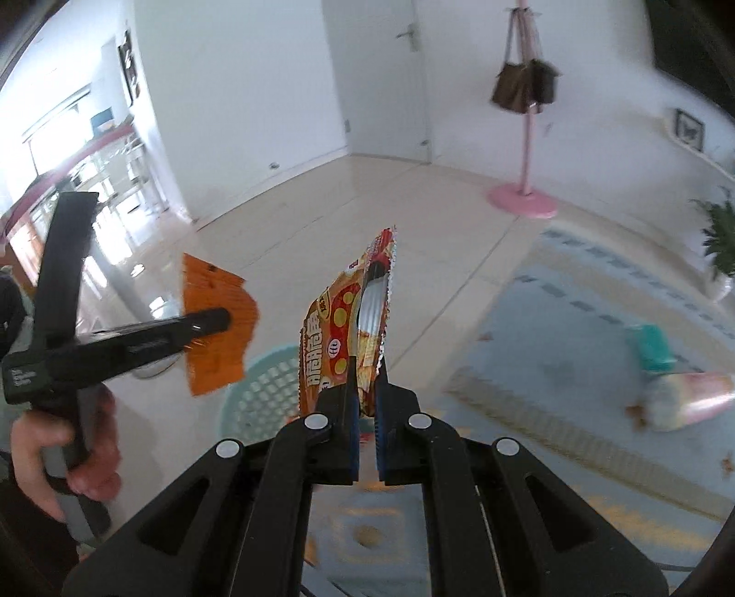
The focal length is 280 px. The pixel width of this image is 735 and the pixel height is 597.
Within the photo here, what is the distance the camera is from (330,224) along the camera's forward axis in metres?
1.269

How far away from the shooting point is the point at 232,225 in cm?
149.1

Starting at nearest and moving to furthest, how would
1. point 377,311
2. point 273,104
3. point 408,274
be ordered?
point 377,311 < point 408,274 < point 273,104

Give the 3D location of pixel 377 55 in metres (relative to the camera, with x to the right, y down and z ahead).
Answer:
(0.068, -1.634, 1.381)

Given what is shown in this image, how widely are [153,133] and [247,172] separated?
0.786m

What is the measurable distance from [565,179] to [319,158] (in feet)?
5.709

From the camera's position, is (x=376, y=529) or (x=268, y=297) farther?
(x=268, y=297)

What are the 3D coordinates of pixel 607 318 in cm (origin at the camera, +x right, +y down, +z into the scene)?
(26.0, 2.2, 22.5)

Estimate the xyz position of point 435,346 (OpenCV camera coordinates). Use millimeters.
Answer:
(175, 122, 709)

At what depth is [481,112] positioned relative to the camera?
1253 millimetres

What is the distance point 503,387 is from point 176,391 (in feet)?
2.917

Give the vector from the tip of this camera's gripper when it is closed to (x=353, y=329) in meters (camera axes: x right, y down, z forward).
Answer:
(-0.007, -0.022, 0.006)

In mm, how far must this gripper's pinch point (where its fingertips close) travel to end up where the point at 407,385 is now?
543

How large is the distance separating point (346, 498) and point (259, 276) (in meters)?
1.019

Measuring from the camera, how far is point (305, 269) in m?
1.043

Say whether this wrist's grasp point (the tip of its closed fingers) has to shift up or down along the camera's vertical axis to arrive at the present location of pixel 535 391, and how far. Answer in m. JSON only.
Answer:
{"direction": "down", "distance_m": 0.040}

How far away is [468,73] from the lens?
112.6 centimetres

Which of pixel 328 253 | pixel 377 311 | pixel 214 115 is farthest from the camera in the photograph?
pixel 214 115

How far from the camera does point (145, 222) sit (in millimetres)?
2134

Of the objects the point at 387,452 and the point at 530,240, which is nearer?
the point at 387,452

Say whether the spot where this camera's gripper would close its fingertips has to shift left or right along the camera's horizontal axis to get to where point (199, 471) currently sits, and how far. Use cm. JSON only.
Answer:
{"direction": "left", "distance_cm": 4.5}

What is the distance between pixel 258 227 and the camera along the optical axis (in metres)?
1.391

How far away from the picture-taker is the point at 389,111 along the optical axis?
1656 mm

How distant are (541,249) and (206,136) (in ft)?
6.136

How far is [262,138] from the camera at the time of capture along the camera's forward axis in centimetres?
162.3

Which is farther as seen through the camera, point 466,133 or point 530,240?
point 466,133

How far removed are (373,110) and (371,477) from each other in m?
2.160
